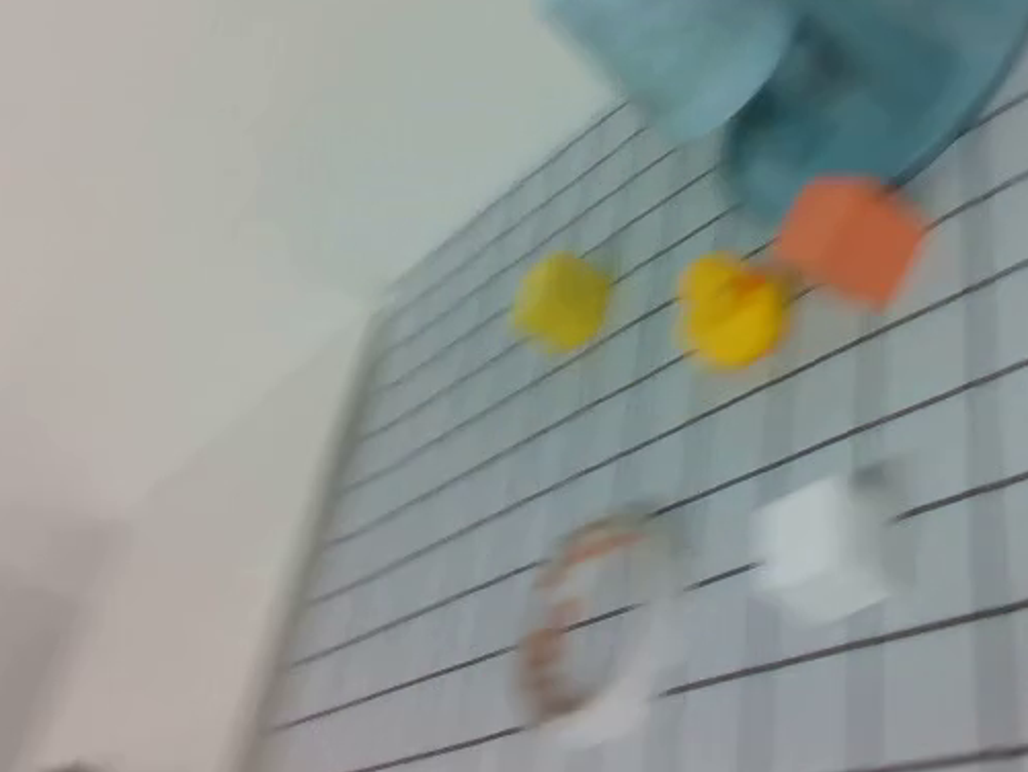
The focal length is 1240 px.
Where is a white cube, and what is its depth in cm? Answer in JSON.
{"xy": [829, 549], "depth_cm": 38.1}
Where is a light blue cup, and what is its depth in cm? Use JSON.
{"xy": [665, 21], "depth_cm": 48.7}
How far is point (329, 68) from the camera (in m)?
0.844
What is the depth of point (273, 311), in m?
1.083
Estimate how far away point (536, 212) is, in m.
0.827
